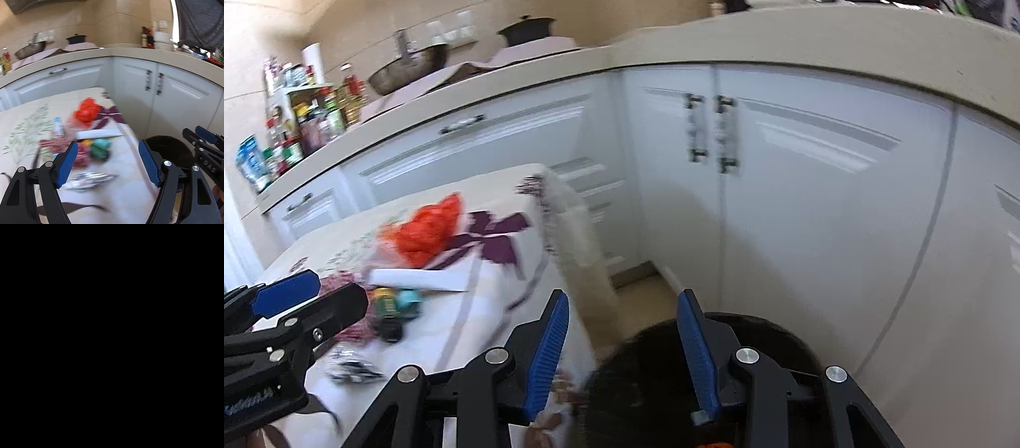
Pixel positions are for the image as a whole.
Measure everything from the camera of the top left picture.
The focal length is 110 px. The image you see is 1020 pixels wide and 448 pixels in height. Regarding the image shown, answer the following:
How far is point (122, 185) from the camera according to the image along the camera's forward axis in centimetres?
13.3

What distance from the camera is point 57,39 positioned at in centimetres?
84.5

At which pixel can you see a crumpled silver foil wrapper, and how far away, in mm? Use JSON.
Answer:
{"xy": [89, 179], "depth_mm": 133}

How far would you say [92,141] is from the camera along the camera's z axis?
19.0 centimetres

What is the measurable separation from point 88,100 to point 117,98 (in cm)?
65.2

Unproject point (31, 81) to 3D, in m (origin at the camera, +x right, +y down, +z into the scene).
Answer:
(-0.505, -0.199, 0.501)

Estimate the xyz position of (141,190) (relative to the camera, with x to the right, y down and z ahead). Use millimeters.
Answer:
(46, 117, 122)

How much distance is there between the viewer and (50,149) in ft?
0.468

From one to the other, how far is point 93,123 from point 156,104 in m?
0.434

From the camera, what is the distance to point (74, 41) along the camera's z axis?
0.741 m

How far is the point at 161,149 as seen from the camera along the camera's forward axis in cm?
45.6

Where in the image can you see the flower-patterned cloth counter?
(11, 137)

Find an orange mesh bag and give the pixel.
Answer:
(87, 111)

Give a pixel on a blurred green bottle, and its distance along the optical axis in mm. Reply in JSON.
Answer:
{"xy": [100, 149], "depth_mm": 169}

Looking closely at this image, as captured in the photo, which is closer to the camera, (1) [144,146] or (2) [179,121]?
(1) [144,146]

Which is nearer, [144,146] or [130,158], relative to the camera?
[144,146]

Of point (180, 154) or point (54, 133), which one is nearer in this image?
point (54, 133)

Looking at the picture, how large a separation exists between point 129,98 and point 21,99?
30.26 inches

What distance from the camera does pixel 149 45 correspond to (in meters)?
0.802

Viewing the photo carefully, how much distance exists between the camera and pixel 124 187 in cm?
13.0

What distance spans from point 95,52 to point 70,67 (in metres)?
0.199
